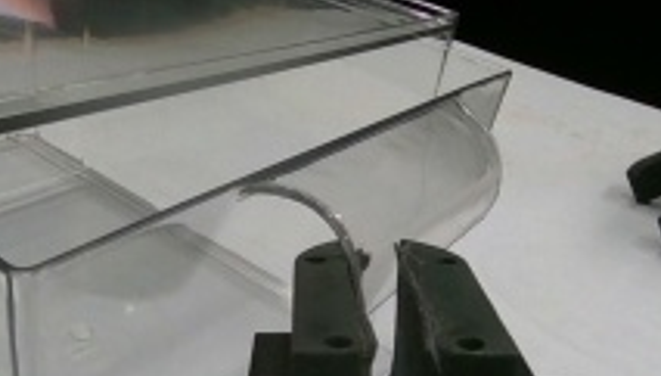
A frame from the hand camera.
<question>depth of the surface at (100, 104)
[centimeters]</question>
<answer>around 9.4cm</answer>
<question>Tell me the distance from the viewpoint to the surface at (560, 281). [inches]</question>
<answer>around 11.9in</answer>
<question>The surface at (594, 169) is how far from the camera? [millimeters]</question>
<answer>around 441mm</answer>
